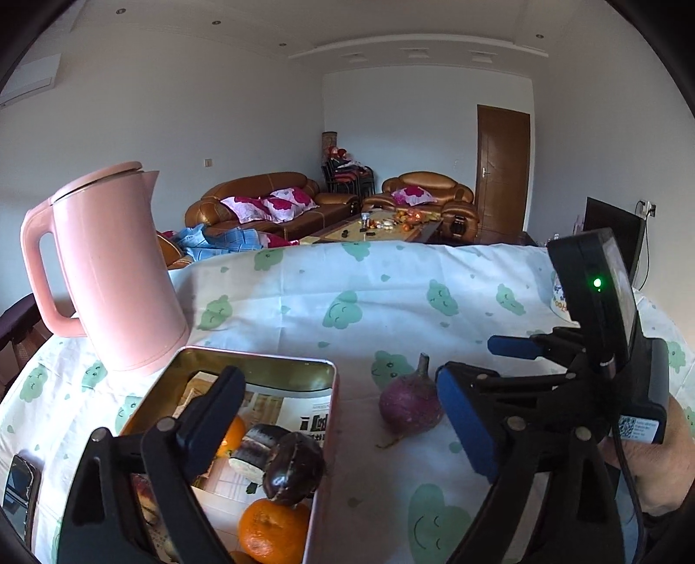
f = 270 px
distance camera the spot at pixel (191, 211)
A. 0.82 metres
B. 1.34 metres
C. 2.17 metres
C
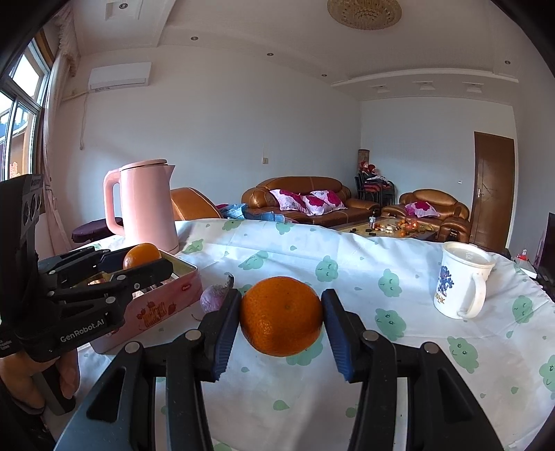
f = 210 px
distance camera the spot at pixel (276, 333)
A. 0.95 metres
B. 0.21 metres
C. 0.10 metres
D. 0.45 metres
C
